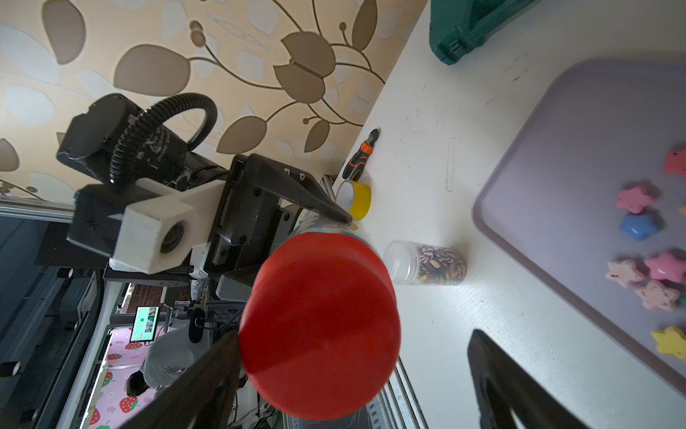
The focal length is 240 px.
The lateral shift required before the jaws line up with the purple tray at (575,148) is 25.3 cm to the right.
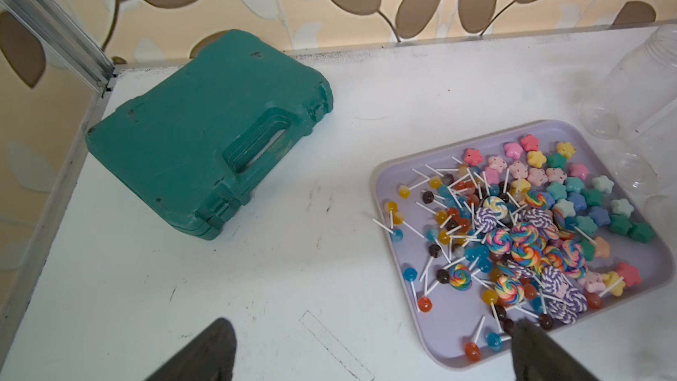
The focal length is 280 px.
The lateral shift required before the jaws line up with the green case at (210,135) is 19.1 cm to the left.
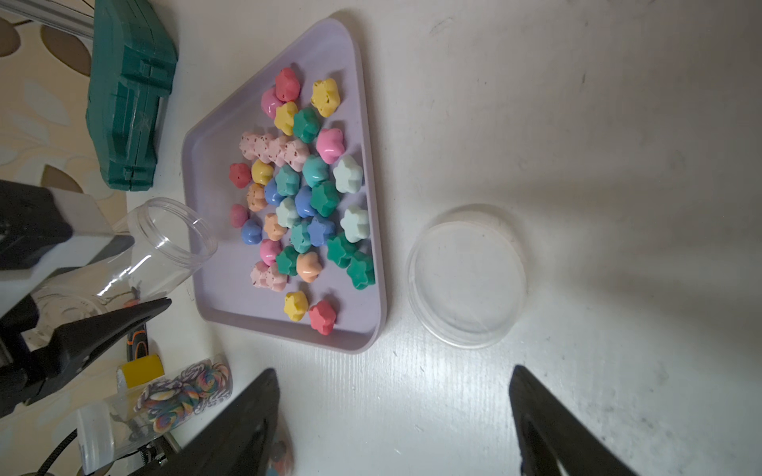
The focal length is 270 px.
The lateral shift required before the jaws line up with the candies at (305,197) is 6.7 cm to the left.
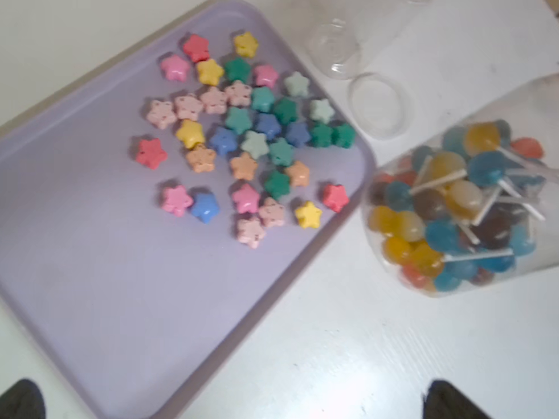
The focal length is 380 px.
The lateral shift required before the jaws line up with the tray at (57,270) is 12.7 cm to the left.
